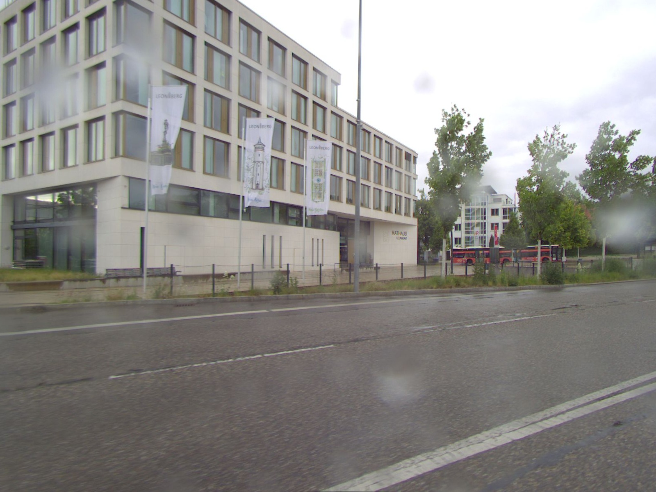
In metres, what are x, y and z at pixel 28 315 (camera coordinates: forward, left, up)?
(9.21, 6.57, -1.47)

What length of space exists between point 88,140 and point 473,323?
28.4 meters

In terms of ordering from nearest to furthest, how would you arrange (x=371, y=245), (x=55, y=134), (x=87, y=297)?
(x=87, y=297), (x=55, y=134), (x=371, y=245)

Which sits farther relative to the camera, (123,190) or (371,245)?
(371,245)

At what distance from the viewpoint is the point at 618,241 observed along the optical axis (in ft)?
224

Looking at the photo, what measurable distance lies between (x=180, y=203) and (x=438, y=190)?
2026 cm

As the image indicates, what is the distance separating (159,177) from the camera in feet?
50.9

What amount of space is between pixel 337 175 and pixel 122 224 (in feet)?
81.7

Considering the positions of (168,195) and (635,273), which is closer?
(635,273)

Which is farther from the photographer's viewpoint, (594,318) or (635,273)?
(635,273)

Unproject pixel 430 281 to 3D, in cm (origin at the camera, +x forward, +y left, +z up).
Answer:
(1429, -369, -121)

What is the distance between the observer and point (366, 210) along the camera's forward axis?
50042mm

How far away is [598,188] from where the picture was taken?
1915 cm

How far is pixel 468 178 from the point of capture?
13.7m

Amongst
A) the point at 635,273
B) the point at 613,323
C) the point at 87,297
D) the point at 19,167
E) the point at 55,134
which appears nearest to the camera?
the point at 613,323

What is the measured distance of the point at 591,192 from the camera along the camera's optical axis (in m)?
19.7

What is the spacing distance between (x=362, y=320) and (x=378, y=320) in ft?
1.05

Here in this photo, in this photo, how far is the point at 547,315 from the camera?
8.34 metres

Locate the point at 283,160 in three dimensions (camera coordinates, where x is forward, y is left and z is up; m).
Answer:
(37.01, 3.97, 7.47)

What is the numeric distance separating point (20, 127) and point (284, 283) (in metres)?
31.8

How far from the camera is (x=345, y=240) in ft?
172

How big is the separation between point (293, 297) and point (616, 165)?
55.3 feet

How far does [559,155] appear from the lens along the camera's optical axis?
16.3 meters
